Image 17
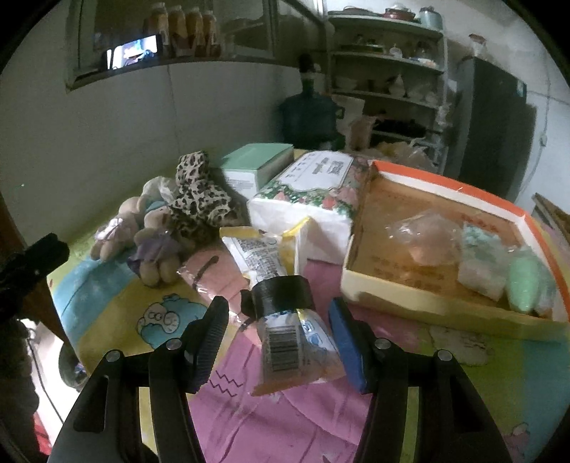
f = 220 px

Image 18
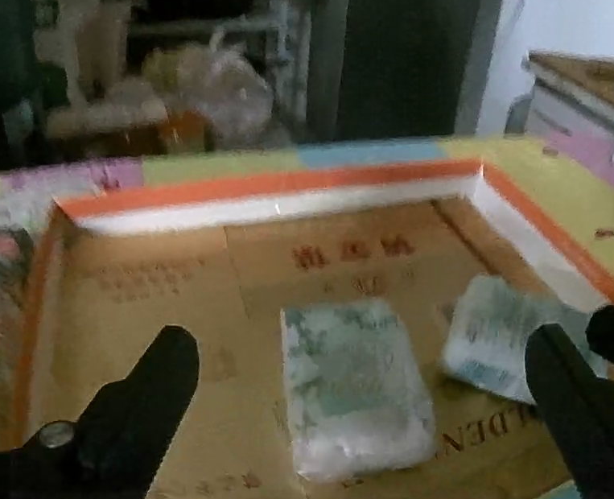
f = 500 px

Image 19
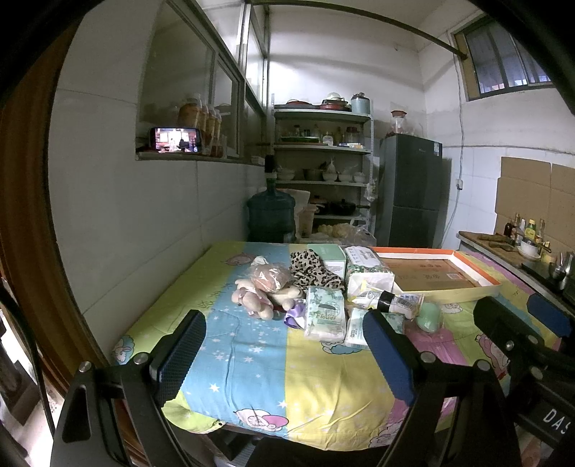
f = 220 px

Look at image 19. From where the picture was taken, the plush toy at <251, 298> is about 293 mm away.
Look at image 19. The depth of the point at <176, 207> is 450 mm.
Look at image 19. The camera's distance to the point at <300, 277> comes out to 361 mm.
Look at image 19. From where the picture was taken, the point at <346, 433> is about 199 mm away.
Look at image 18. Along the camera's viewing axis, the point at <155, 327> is 241 mm out.
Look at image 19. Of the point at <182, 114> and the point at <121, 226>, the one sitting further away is the point at <182, 114>.
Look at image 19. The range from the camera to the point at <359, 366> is 231 mm.
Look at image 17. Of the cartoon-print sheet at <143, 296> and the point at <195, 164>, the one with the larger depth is the point at <195, 164>.
